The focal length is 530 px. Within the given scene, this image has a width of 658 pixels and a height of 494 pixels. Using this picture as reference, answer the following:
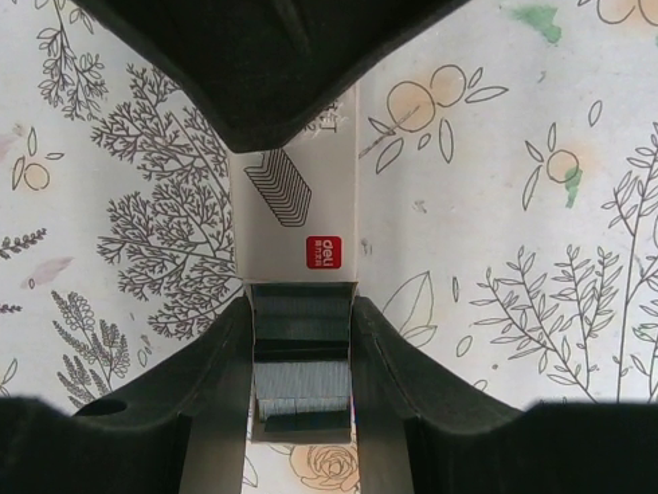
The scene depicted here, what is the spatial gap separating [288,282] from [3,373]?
0.105 m

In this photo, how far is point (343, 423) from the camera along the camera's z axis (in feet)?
0.491

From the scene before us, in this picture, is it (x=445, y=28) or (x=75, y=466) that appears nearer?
(x=75, y=466)

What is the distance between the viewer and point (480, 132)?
0.134 meters

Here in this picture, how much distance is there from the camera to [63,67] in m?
0.130

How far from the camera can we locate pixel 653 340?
0.154 m

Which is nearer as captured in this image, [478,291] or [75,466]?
[75,466]

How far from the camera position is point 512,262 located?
0.146 m

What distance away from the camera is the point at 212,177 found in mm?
140

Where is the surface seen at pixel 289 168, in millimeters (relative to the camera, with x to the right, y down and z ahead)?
(-9, -18, 123)

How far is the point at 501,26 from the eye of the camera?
0.408ft

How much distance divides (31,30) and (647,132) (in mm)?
155

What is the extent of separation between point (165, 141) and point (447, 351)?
0.326 ft

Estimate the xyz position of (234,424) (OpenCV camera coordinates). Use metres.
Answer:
(-0.017, 0.032, 0.096)

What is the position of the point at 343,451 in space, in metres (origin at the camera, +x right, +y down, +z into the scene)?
(0.004, 0.067, 0.172)

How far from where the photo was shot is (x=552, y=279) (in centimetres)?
14.8

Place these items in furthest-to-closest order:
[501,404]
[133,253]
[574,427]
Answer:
[133,253], [501,404], [574,427]

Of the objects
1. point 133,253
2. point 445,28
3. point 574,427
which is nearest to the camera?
point 574,427

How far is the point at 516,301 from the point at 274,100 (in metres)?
0.093

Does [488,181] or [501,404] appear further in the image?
[488,181]

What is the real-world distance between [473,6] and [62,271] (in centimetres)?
13.2

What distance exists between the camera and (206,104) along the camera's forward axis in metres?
0.097

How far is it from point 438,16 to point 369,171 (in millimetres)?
63
